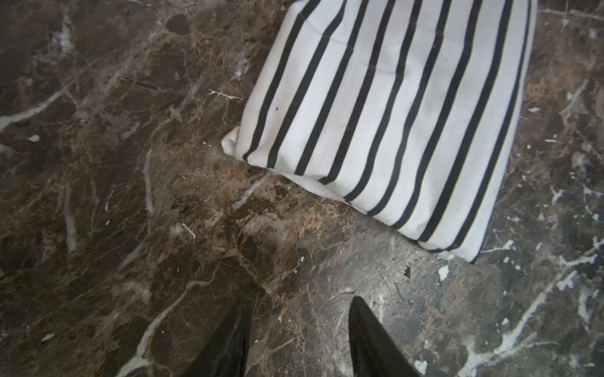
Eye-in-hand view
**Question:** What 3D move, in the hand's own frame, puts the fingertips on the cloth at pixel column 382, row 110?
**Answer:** right by 5.3 centimetres, up by 6.9 centimetres, forward by 7.9 centimetres

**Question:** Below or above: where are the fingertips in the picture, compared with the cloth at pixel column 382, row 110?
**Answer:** below

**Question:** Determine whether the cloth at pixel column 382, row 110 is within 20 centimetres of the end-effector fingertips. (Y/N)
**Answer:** Y

